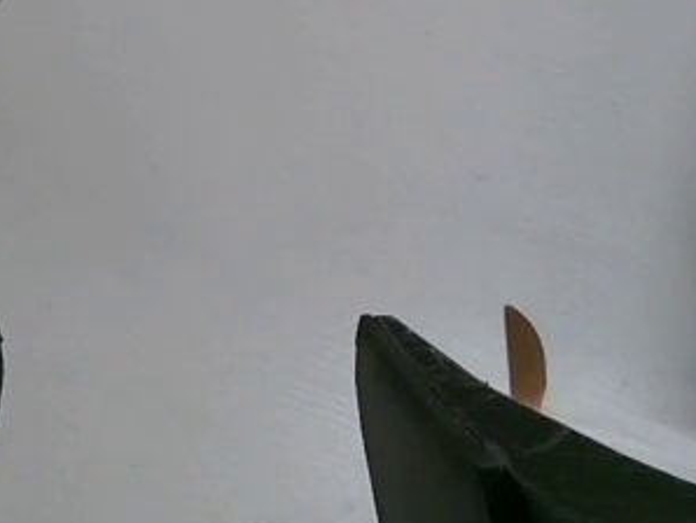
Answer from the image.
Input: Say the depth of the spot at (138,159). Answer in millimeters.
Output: 416 millimeters.
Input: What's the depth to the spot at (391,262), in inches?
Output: 16.9 inches.
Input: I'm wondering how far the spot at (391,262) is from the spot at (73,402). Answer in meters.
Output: 0.156 meters.
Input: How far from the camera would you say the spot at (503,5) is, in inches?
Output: 18.9 inches.
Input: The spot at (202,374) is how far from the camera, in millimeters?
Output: 396 millimeters.
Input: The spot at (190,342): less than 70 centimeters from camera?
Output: Yep.
